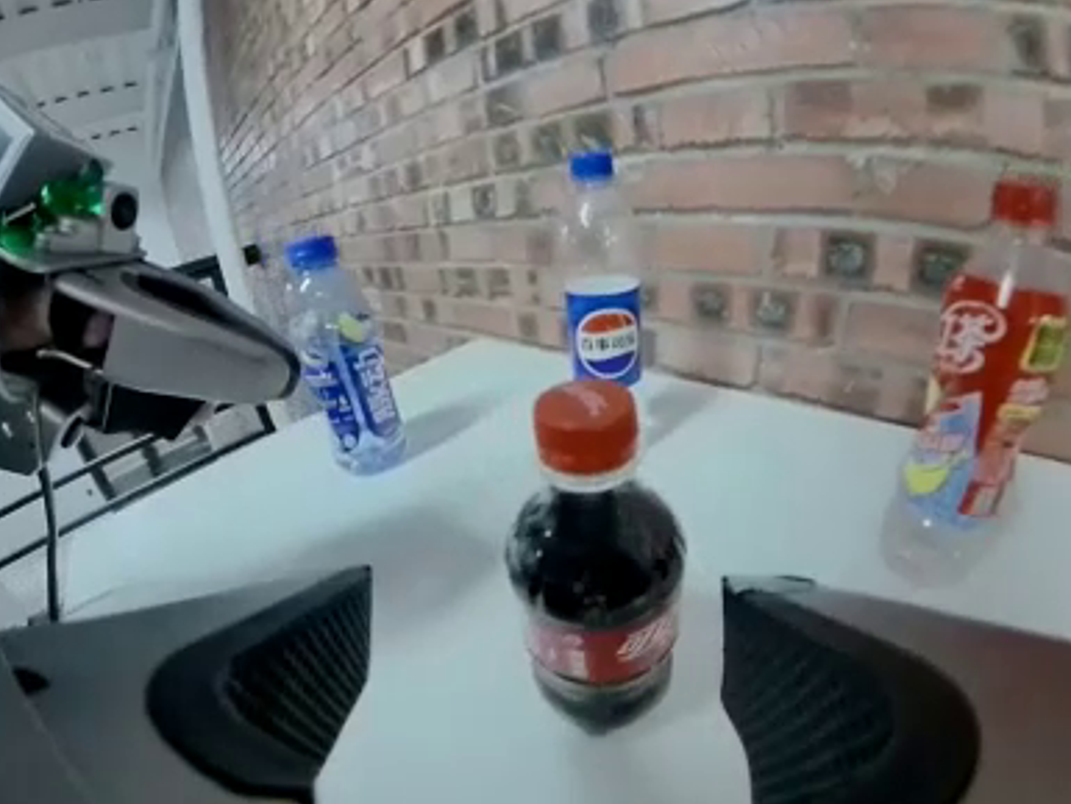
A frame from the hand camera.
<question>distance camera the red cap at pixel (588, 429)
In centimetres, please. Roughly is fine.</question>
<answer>about 11 centimetres</answer>
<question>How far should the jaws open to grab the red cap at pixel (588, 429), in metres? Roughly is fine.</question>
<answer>about 0.03 metres</answer>
